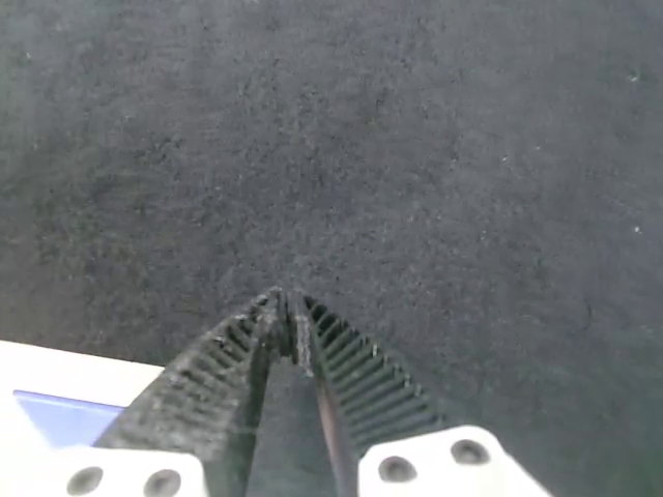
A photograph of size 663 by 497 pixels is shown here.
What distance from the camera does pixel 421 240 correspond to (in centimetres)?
14.8

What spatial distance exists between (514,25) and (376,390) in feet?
0.410

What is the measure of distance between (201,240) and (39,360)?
60 millimetres

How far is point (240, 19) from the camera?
148 millimetres

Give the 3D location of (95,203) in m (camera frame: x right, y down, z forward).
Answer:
(-0.071, -0.012, 0.147)

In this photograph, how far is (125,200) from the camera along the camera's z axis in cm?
14.7

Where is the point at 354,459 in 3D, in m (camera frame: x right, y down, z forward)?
(0.005, 0.036, 0.079)

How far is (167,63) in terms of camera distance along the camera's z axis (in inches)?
5.81

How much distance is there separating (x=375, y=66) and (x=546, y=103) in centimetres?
5.6

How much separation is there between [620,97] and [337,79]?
9.1 cm

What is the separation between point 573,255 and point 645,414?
0.056 meters

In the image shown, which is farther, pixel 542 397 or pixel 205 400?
pixel 542 397

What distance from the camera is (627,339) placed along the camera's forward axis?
0.150 metres

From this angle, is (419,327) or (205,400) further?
(419,327)

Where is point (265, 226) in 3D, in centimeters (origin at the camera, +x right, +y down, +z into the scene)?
(-1.9, -0.5, 14.8)

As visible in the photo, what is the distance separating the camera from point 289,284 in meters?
0.147

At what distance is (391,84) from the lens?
0.149m

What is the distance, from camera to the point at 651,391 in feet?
0.491

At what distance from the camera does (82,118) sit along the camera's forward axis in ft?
0.482

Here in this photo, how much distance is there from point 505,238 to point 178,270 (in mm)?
103
